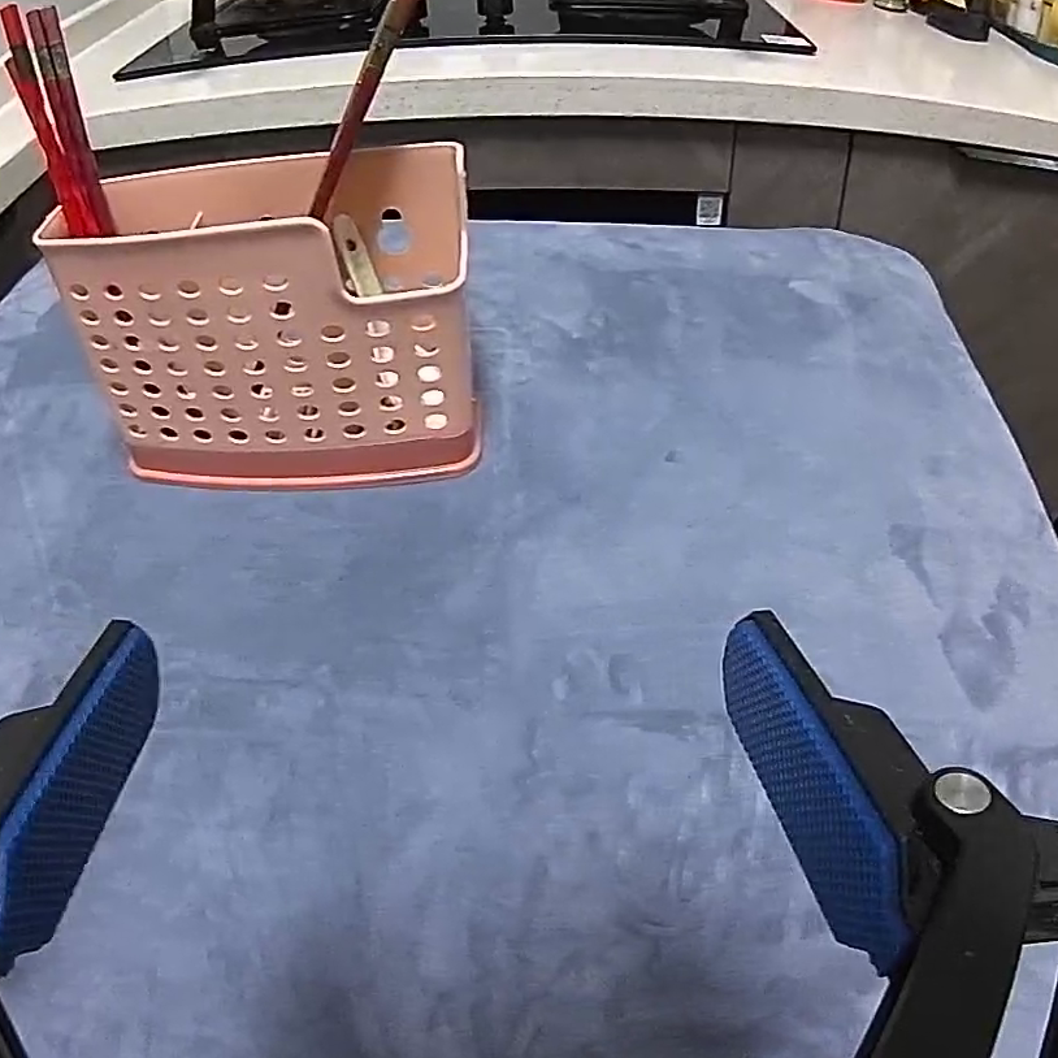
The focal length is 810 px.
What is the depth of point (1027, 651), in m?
0.277
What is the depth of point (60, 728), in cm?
8.1
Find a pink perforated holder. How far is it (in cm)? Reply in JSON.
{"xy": [277, 351], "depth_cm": 33.9}
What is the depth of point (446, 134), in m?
0.715
